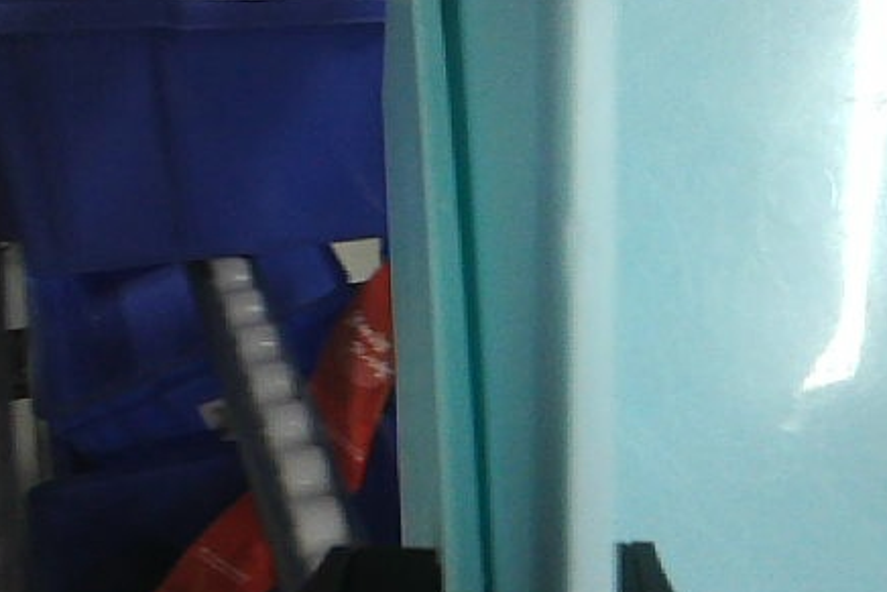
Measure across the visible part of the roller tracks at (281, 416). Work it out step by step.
Actual span ≈ 4.5 cm
Edges: (232, 433), (313, 406)
Apparent span = √((313 - 232)² + (433 - 406)²) = 85 px
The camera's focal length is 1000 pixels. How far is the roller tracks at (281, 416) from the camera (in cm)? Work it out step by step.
Depth = focal length × actual span / apparent span = 1000 × 4.5 / 85 = 52.9 cm
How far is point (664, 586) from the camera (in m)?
0.097
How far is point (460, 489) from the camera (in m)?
0.099
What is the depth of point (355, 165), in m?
0.590
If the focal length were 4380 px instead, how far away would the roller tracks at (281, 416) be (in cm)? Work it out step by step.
Depth = focal length × actual span / apparent span = 4380 × 4.5 / 85 = 231.9 cm
